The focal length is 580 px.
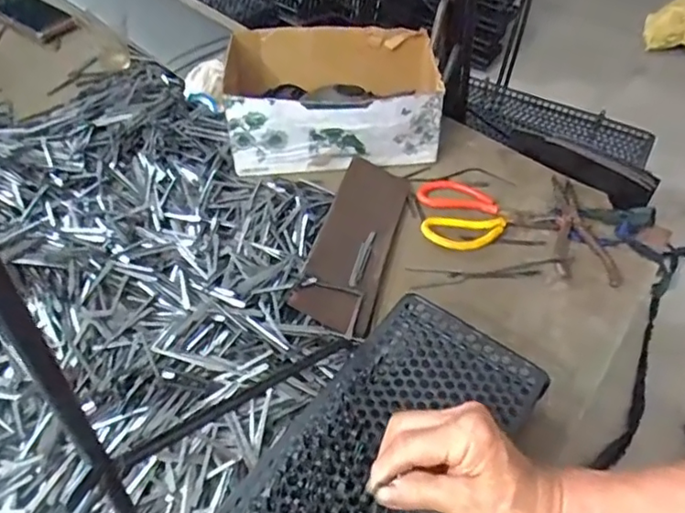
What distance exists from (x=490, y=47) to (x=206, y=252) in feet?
5.834

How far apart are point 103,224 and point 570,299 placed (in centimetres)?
54.5

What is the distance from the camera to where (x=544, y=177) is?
2.618ft

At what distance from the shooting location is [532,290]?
2.150 ft

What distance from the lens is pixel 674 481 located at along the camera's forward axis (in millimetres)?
341

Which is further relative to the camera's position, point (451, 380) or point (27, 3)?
point (27, 3)

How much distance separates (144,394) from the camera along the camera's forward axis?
52.6 cm

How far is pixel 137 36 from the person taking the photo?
104.3 cm

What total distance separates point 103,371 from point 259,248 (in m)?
0.206

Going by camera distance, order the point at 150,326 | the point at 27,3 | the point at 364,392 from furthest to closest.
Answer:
the point at 27,3 > the point at 150,326 > the point at 364,392

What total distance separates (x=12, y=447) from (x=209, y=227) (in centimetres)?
29.4

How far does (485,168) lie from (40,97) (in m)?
0.691

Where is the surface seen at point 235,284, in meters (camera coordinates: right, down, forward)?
(-0.115, 0.030, 0.627)

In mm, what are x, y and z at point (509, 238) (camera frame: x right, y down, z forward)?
(202, -22, 700)

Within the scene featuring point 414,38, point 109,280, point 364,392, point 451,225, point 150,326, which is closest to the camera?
point 364,392

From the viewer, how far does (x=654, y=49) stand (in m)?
1.999

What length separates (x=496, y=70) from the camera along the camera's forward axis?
2.170 metres

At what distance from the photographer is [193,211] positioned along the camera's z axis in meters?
0.713

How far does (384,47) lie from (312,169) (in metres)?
0.225

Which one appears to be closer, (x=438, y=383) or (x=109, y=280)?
(x=438, y=383)

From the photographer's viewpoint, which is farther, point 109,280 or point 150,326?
point 109,280

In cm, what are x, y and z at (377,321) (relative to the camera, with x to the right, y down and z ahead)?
(3.7, 6.8, 61.2)

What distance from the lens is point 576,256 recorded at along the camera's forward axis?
682mm
